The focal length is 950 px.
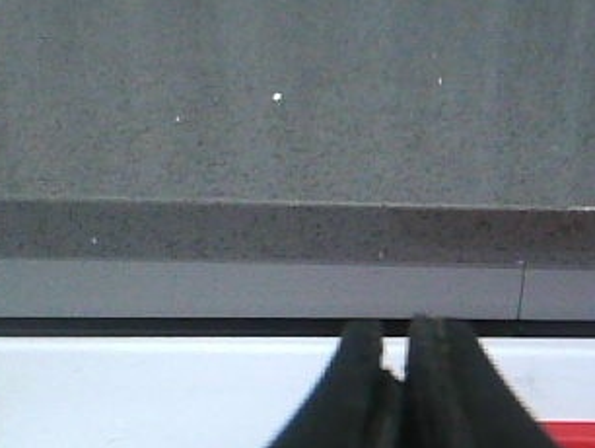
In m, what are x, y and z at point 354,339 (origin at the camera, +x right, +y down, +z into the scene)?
(0.007, 0.014, 0.117)

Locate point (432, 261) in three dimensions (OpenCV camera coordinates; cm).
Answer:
(8.2, 2.3, 57.5)

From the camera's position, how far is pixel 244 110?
2.215ft

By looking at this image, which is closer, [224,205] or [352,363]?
[352,363]

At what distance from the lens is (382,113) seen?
0.666 metres

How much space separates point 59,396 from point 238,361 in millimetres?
101

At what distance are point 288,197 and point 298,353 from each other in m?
0.099

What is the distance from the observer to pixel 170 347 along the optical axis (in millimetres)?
604

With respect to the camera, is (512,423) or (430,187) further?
(430,187)

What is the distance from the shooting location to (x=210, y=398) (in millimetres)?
562

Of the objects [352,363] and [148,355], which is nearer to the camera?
[352,363]

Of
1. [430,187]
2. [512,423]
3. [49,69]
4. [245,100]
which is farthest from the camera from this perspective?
[49,69]

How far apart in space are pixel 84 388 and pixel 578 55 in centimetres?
46.5

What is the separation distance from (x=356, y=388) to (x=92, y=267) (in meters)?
0.512

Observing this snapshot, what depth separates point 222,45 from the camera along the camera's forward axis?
788mm

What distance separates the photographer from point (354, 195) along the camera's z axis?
1.852 feet

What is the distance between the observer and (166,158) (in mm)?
611

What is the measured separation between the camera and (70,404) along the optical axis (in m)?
0.563

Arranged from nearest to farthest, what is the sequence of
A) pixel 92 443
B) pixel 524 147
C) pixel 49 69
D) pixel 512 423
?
pixel 512 423, pixel 92 443, pixel 524 147, pixel 49 69

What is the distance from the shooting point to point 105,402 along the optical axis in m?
0.562

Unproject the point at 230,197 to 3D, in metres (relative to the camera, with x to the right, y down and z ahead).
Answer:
(-0.039, -0.016, 0.565)

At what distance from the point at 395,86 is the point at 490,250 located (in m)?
0.193

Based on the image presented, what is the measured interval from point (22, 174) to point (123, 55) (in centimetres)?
20.5
